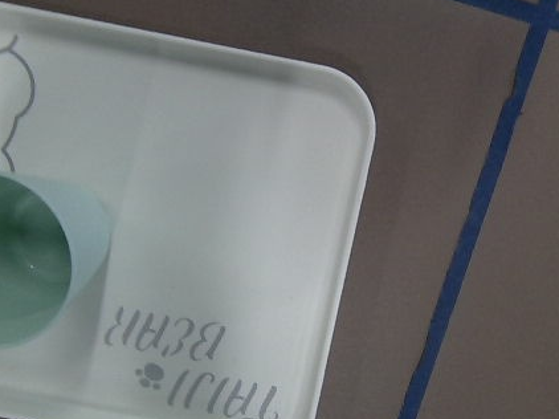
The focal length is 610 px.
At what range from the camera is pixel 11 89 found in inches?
13.05

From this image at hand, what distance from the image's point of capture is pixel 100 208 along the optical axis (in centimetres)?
33.5

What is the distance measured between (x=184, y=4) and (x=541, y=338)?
0.267 m

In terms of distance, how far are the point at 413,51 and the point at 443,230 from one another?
0.318ft

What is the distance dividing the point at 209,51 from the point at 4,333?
17.0cm

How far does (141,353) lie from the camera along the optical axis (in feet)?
1.130

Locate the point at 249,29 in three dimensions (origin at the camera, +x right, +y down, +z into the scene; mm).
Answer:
(-16, -94, 326)

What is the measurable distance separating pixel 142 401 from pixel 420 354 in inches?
6.31

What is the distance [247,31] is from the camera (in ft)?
1.069

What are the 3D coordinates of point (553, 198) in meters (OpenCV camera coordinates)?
(0.149, -0.006, 0.331)

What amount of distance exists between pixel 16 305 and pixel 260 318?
12.5 cm

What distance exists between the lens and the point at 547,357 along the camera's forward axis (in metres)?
0.340

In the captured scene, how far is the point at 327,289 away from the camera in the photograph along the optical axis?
33.7 cm

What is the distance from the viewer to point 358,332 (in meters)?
0.341

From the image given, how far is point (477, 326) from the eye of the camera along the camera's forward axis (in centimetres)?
33.9

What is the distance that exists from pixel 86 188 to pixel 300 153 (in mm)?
117

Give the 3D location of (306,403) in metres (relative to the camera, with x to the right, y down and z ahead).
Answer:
(0.015, 0.110, 0.342)

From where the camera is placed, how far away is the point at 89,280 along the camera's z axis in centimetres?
34.1
